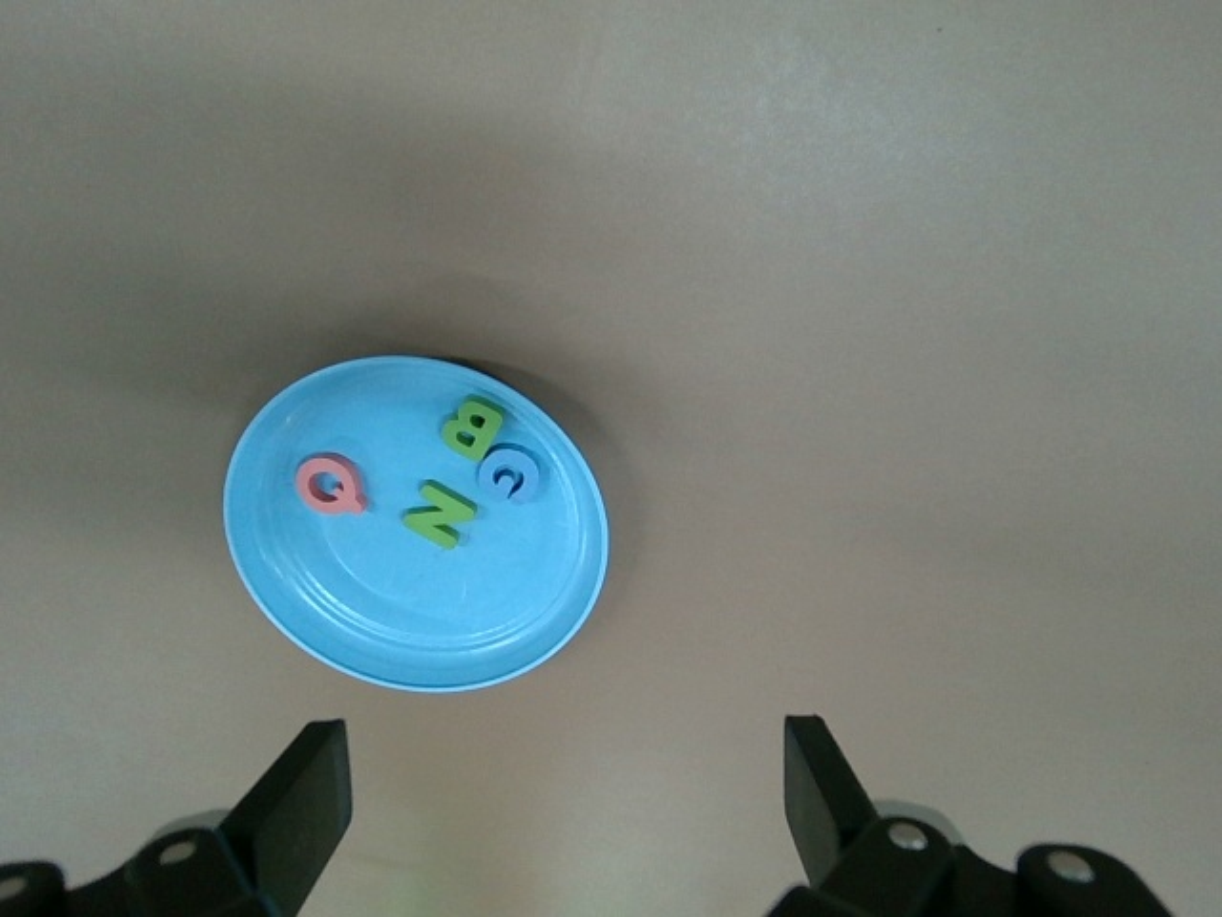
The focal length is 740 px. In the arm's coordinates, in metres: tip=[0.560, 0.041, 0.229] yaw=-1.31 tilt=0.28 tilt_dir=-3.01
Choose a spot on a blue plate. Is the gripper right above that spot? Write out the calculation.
Blue plate: at (417, 516)
Spot straight below the gripper: (605, 403)
Offset right in the picture ≈ -0.100 m
Offset up in the picture ≈ -0.058 m
Picture right, in the arm's axes = (cos(yaw), sin(yaw)) = (cos(-1.31), sin(-1.31)) = (0.258, -0.966)
Picture up, in the arm's axes = (-sin(yaw), cos(yaw)) = (0.966, 0.258)
Move = offset right × picture right + offset up × picture up = -0.100 × (0.258, -0.966) + (-0.058) × (0.966, 0.258) = (-0.082, 0.082) m
New position = tip + move = (0.560, 0.041) + (-0.082, 0.082) = (0.478, 0.123) m
Length of the move = √((-0.082)² + 0.082²) = 0.116 m
Lined up (within 0.02 m)? 0.116 ≥ 0.02, so no
